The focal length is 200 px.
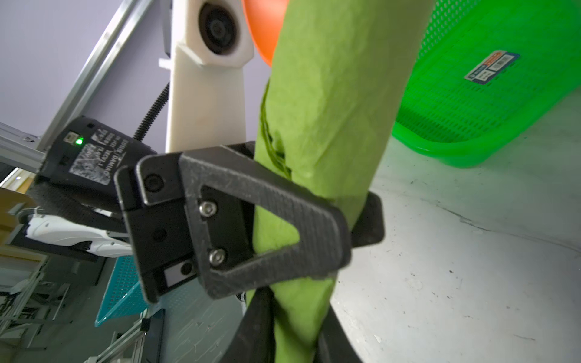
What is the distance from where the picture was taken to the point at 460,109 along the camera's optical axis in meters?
0.311

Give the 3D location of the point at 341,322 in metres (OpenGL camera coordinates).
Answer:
(0.077, -0.197, -0.291)

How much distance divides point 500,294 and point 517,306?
0.042 ft

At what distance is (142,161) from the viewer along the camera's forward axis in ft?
0.295

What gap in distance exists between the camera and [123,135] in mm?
160

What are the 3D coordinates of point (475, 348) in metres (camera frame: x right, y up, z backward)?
(0.190, -0.164, -0.206)

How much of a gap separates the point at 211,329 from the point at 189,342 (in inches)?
3.20

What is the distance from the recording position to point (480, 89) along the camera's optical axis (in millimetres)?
306

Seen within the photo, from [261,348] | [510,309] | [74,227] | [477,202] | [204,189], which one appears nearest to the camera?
[261,348]

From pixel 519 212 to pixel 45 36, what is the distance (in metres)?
0.749

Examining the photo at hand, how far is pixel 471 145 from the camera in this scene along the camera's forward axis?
20.4 centimetres

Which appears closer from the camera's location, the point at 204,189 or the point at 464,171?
the point at 204,189

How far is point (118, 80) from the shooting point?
0.423 m

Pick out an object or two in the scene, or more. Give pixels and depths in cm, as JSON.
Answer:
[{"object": "neon-green perforated tray", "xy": [487, 109], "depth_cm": 28.8}, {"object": "napkin", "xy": [330, 109], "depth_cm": 5.0}]

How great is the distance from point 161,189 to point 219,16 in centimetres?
8.3

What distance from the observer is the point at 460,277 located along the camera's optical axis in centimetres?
23.4

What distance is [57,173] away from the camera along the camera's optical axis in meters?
0.130

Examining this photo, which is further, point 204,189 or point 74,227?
point 74,227
